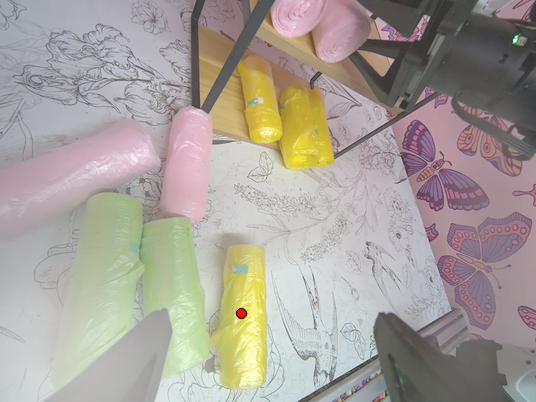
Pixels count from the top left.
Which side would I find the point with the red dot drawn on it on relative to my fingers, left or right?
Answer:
left
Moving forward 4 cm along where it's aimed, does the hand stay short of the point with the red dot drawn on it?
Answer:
Yes
